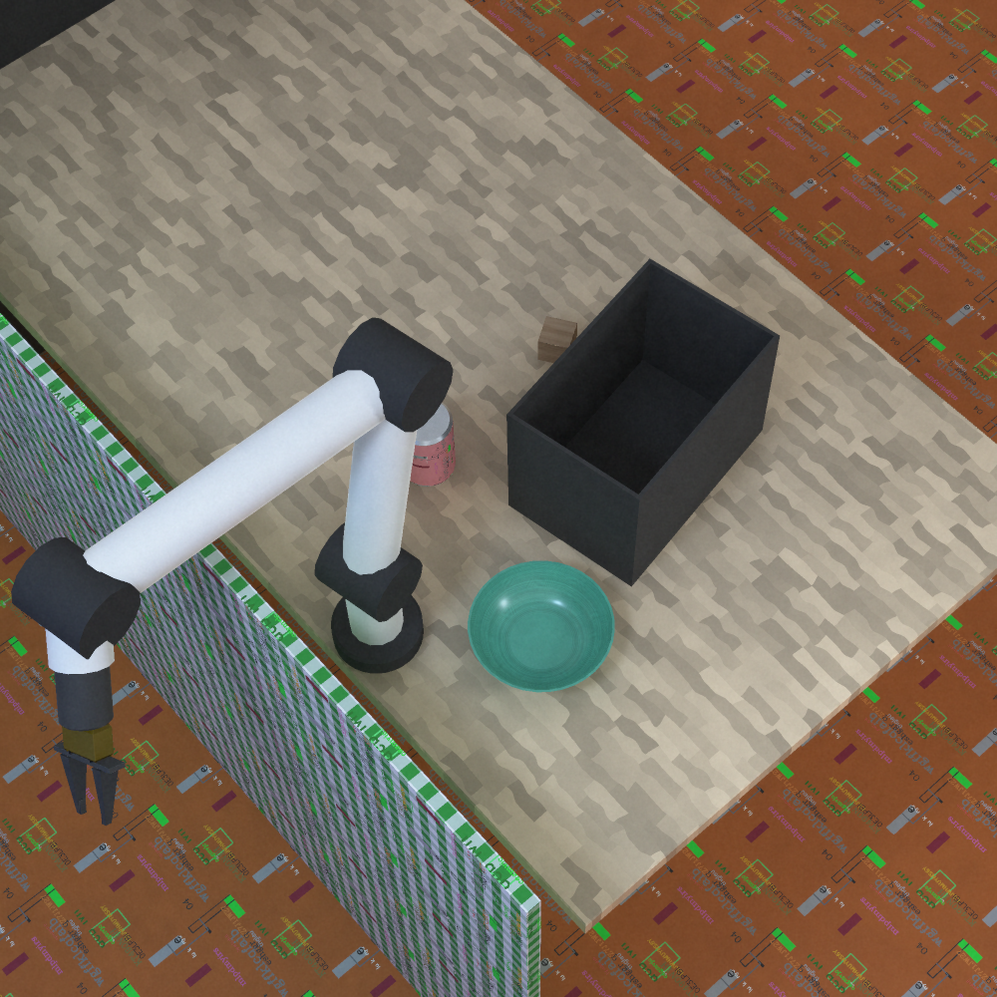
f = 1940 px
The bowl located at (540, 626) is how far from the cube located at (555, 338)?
0.4 m.
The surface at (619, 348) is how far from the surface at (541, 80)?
0.6 m.
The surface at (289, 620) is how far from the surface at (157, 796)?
0.4 m.
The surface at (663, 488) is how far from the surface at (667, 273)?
0.3 m.
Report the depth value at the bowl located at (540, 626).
2.5 m.
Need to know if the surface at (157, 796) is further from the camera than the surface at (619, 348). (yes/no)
Yes.
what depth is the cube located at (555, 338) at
2.6 m.
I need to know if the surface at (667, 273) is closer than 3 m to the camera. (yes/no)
Yes.
